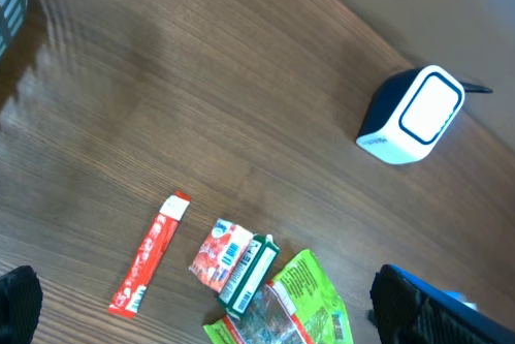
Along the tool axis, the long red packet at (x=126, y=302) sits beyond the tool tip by 19.7 cm.
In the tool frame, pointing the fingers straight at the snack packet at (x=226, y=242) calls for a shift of 2.0 cm to the right and 16.7 cm down.
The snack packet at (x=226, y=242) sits 28.1 cm from the gripper's fingertips.
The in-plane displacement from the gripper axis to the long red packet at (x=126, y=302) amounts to 9.1 cm to the left and 23.0 cm down.
